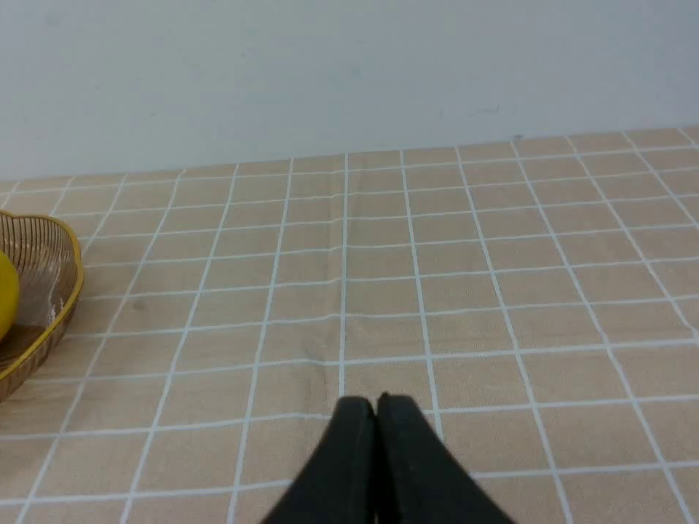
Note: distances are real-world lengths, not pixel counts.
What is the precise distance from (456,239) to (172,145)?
27.3 cm

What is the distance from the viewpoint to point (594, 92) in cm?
56.7

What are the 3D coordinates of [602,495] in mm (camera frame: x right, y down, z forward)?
(112, 104, 291)

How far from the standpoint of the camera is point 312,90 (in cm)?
55.7

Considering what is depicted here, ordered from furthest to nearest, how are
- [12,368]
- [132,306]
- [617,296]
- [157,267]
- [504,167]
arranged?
[504,167]
[157,267]
[132,306]
[617,296]
[12,368]

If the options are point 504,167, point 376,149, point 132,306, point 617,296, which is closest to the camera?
point 617,296

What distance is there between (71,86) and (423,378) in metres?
0.39

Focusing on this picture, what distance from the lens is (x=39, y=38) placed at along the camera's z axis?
52.3 centimetres

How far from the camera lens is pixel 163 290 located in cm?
44.8

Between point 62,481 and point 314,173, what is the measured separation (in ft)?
1.08

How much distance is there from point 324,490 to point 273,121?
519 mm

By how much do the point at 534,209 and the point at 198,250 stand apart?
0.825 ft

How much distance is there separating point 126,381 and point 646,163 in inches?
16.94

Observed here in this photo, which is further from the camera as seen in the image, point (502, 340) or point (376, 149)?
point (376, 149)

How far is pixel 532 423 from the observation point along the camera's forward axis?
1.075 ft

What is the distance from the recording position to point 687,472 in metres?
0.30

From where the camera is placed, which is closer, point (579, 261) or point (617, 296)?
point (617, 296)

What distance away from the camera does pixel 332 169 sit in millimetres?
579

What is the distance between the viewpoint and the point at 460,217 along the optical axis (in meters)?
0.50

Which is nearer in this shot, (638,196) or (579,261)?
(579,261)

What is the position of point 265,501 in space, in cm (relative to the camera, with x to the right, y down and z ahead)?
(-3.9, 11.0, 30.3)

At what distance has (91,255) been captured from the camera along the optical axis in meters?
0.49

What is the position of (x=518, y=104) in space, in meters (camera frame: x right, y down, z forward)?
(0.146, -0.136, 0.572)
